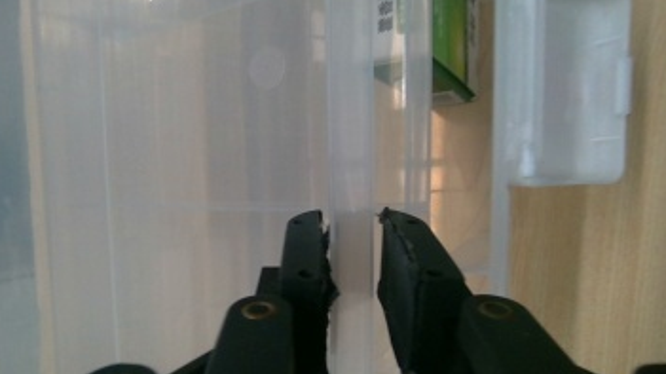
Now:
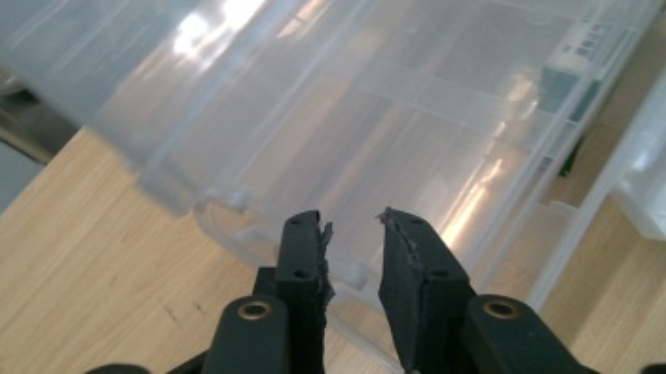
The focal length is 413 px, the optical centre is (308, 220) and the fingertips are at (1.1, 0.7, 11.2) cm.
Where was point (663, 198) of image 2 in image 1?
[588, 122]
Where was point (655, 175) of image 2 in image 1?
[565, 101]
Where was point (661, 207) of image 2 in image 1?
[592, 135]
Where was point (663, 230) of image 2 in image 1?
[607, 167]
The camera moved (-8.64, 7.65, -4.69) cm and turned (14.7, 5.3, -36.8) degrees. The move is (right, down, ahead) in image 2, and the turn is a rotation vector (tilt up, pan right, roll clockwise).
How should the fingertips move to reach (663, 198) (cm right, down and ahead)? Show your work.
Match in image 1: (588, 122)
Lens distortion: small
Without the rotation = (588, 122) rotated by (-14.7, -5.3, 36.8) degrees = (514, 394)
Parallax in y = 394 - 198 = 196 px
Pixels from centre = 394 - 220 = 174 px
Depth = (focal length * move down - pixels from centre * move ahead) / parallax = (413 * 7.65 - 174 * (-4.69)) / 196 = (3159.45 - (-816.06)) / 196 = 3975.51 / 196 = 20.3 cm
Right of the camera: about 17.7 cm
Down from the camera: about -1.1 cm
Offset = (right, down, depth) - fingertips = (17.7, -1.1, 20.3) - (1.1, 0.7, 11.2) = (16.6, -1.8, 9.1) cm
Between the fingers? no
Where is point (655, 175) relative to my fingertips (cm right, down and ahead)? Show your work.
Match in image 1: (565, 101)
Lens distortion: small
Without the rotation = (565, 101) rotated by (-14.7, -5.3, 36.8) degrees = (505, 363)
Parallax in y = 363 - 175 = 188 px
Pixels from centre = 363 - 220 = 143 px
Depth = (focal length * move down - pixels from centre * move ahead) / parallax = (413 * 7.65 - 143 * (-4.69)) / 188 = (3159.45 - (-670.67)) / 188 = 3830.12 / 188 = 20.4 cm
Right of the camera: about 17.4 cm
Down from the camera: about -2.2 cm
Offset = (right, down, depth) - fingertips = (17.4, -2.2, 20.4) - (1.1, 0.7, 11.2) = (16.3, -2.9, 9.2) cm
Between the fingers? no
